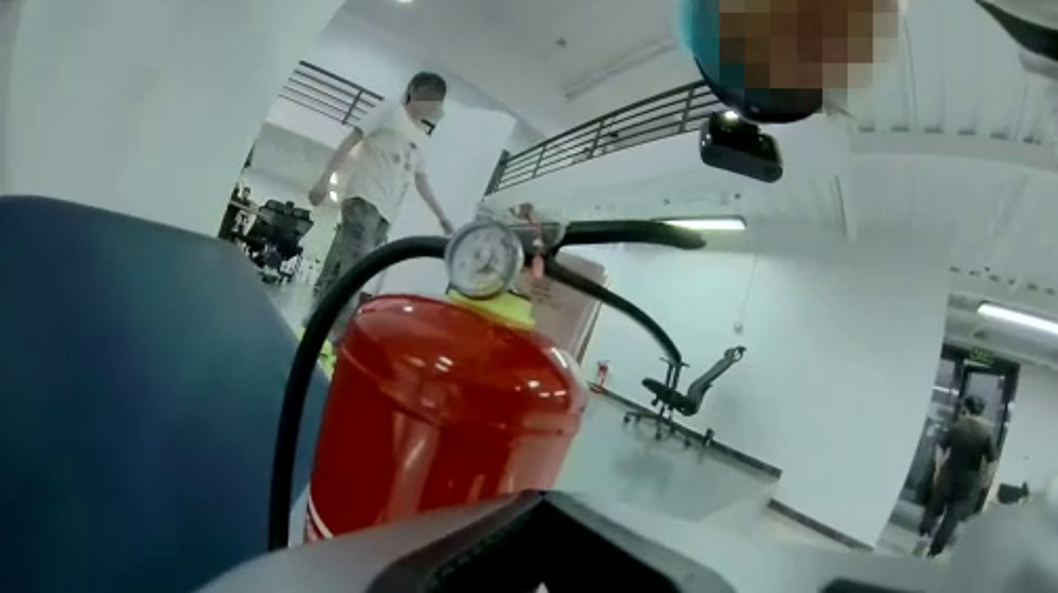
gripper aperture needed for the pressure gauge? Round it. 3 cm
